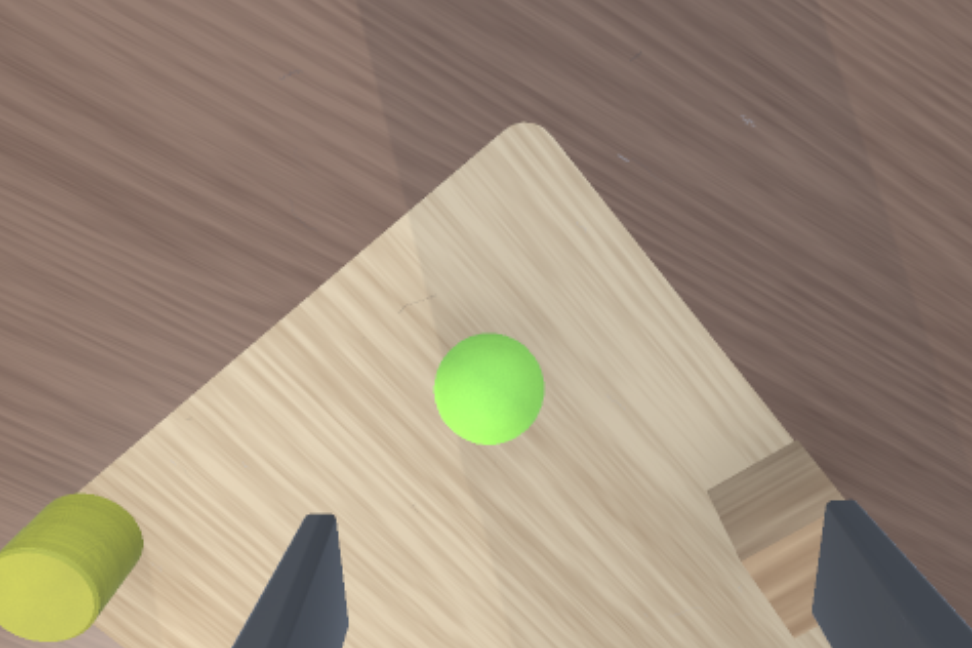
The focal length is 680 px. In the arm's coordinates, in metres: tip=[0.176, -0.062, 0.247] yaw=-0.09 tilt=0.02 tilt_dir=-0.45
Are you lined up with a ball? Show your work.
Ball: at (489, 388)
Going straight down, the gripper lands at: (536, 292)
Offset right in the image ≈ -0.018 m
Offset up in the image ≈ -0.021 m
Image right, in the arm's axes = (cos(yaw), sin(yaw)) = (cos(-0.09), sin(-0.09)) = (0.996, -0.090)
Image up, in the arm's axes = (-sin(yaw), cos(yaw)) = (0.090, 0.996)
Move = offset right × image right + offset up × image up = -0.018 × (0.996, -0.090) + (-0.021) × (0.090, 0.996) = (-0.020, -0.019) m
Goal = tip + move = (0.176, -0.062) + (-0.020, -0.019) = (0.156, -0.081) m
Length of the move = √((-0.020)² + (-0.019)²) = 0.028 m
Lined up (within 0.02 m)? 0.028 ≥ 0.02, so no
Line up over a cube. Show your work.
Cube: at (778, 528)
Going straight down, the gripper lands at: (536, 292)
Offset right in the image ≈ 0.086 m
Offset up in the image ≈ -0.081 m
Image right, in the arm's axes = (cos(yaw), sin(yaw)) = (cos(-0.09), sin(-0.09)) = (0.996, -0.090)
Image up, in the arm's axes = (-sin(yaw), cos(yaw)) = (0.090, 0.996)
Move = offset right × image right + offset up × image up = 0.086 × (0.996, -0.090) + (-0.081) × (0.090, 0.996) = (0.078, -0.088) m
Goal = tip + move = (0.176, -0.062) + (0.078, -0.088) = (0.254, -0.150) m
Length of the move = √(0.078² + (-0.088)²) = 0.118 m
Lined up before the move (within 0.02 m)? 0.118 ≥ 0.02, so no
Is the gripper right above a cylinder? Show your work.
Cylinder: at (62, 569)
Going straight down, the gripper lands at: (536, 292)
Offset right in the image ≈ -0.175 m
Offset up in the image ≈ -0.089 m
Image right, in the arm's axes = (cos(yaw), sin(yaw)) = (cos(-0.09), sin(-0.09)) = (0.996, -0.090)
Image up, in the arm's axes = (-sin(yaw), cos(yaw)) = (0.090, 0.996)
Move = offset right × image right + offset up × image up = -0.175 × (0.996, -0.090) + (-0.089) × (0.090, 0.996) = (-0.182, -0.073) m
Goal = tip + move = (0.176, -0.062) + (-0.182, -0.073) = (-0.006, -0.135) m
Length of the move = √((-0.182)² + (-0.073)²) = 0.196 m
Lined up (within 0.02 m)? 0.196 ≥ 0.02, so no
